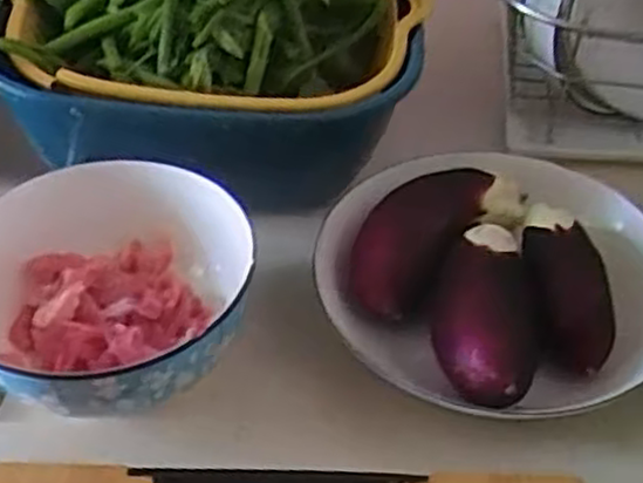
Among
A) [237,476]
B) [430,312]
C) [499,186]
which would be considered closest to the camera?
[237,476]

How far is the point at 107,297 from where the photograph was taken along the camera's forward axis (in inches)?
16.72

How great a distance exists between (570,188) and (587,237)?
3.0 centimetres

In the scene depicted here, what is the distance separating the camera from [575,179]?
485mm

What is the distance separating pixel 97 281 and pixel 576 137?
320 mm

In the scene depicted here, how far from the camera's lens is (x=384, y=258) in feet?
1.435

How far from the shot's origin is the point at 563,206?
46.6cm

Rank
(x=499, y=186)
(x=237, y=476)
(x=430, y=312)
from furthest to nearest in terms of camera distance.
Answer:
(x=499, y=186)
(x=430, y=312)
(x=237, y=476)

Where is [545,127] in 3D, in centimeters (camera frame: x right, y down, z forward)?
(14.3, -7.3, 56.3)

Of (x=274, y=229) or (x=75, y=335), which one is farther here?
(x=274, y=229)

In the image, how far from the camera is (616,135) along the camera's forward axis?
0.572m

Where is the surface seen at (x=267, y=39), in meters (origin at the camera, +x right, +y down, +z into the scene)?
(-0.030, -0.113, 0.498)

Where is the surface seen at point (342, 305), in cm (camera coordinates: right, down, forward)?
(1.0, 3.1, 42.9)

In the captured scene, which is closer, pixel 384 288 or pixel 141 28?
pixel 384 288

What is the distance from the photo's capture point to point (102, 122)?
444 mm

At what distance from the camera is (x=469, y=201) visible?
0.467 metres

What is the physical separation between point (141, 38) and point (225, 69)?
4.9 cm

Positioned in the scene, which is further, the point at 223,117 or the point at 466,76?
the point at 466,76

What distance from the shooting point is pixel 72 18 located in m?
0.505

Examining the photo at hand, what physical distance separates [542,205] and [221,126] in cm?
17.6

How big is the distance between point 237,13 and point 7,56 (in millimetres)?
121

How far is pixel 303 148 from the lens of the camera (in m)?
0.463

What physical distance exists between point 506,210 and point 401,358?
0.108m
